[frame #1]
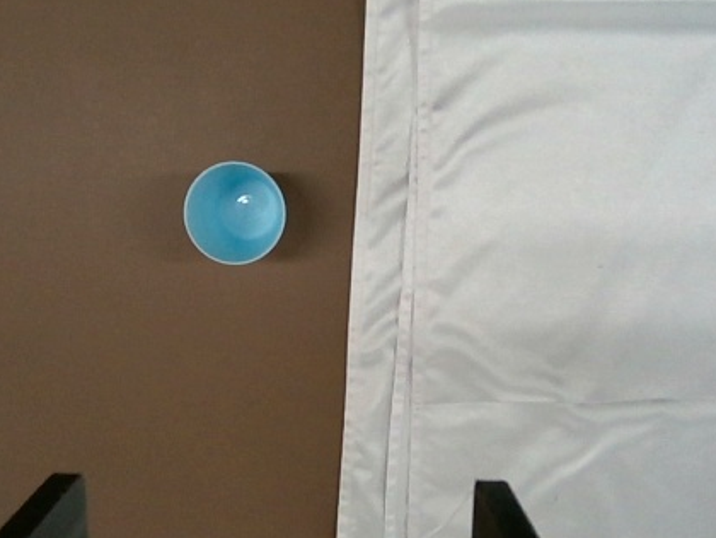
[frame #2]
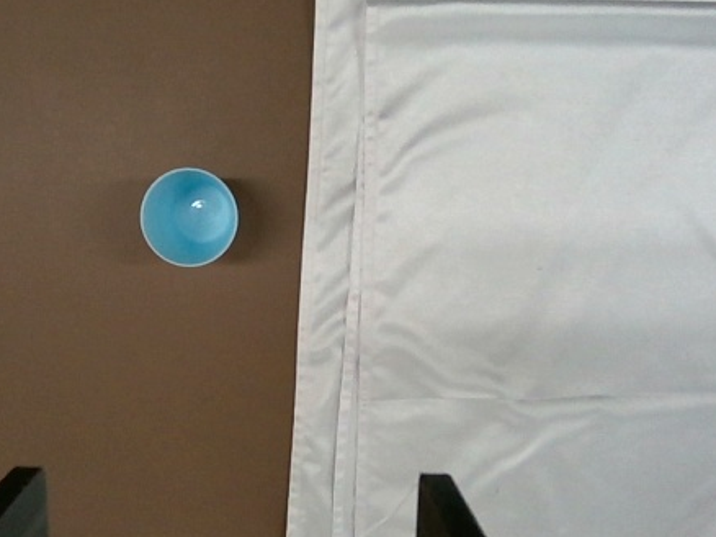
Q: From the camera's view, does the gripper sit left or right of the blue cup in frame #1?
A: right
